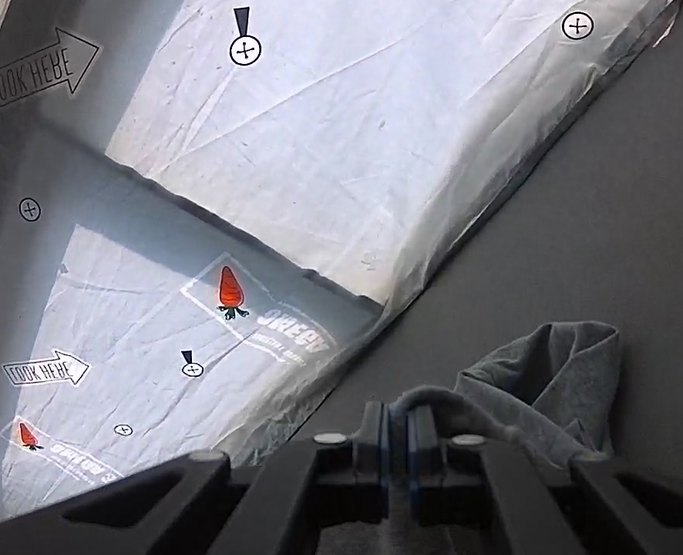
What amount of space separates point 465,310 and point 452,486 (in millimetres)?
431

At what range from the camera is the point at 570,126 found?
492 millimetres

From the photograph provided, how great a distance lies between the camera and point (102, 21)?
45.1cm

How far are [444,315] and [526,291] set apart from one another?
0.111 meters

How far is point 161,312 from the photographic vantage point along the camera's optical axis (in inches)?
25.51

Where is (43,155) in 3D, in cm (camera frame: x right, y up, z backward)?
(-30.8, 12.2, -52.5)

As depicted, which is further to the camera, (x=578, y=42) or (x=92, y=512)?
(x=578, y=42)

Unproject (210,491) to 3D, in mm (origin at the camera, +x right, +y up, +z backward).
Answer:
(-21, -33, -83)

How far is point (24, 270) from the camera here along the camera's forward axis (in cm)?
60.6

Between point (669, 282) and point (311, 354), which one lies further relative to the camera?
point (311, 354)

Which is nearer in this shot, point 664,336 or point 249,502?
point 249,502

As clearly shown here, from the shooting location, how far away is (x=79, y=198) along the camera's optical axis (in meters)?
0.554

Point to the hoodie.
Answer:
[553, 370]

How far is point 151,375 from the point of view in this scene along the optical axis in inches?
28.12

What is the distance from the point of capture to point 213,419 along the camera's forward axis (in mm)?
777

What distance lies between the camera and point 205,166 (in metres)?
0.538

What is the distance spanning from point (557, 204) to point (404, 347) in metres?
0.214

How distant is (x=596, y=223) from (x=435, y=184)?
0.645 ft
